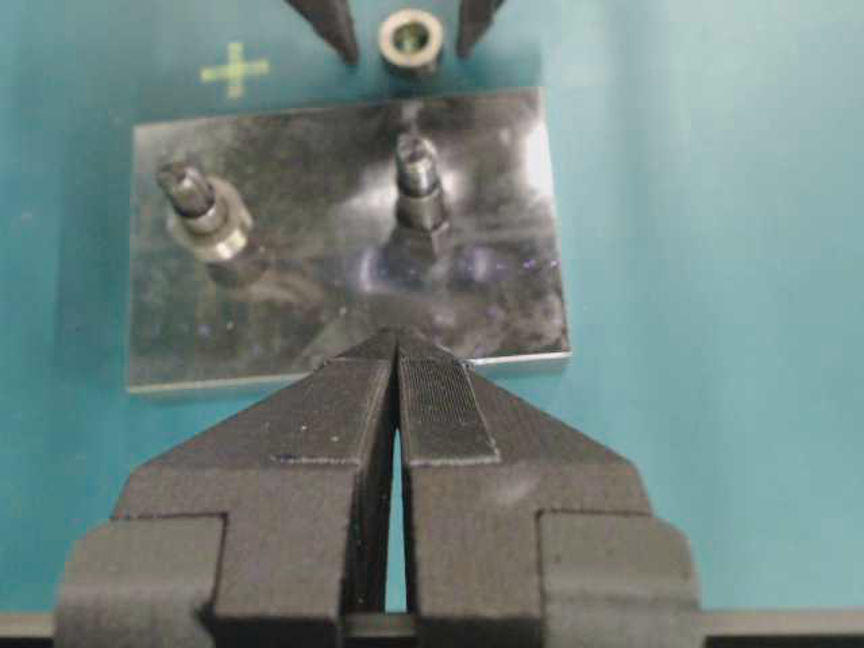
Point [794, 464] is 0.0 centimeters above the work surface.
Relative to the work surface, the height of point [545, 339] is 2.2 centimeters.
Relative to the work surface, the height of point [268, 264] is 2.2 centimeters.
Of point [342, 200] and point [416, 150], point [342, 200] is lower.
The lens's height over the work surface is 29.8 centimeters.
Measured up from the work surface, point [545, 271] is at 2.2 centimeters.
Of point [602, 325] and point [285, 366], point [602, 325] is lower.
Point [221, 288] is 2.2 centimeters above the work surface.
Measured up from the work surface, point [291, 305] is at 2.2 centimeters.
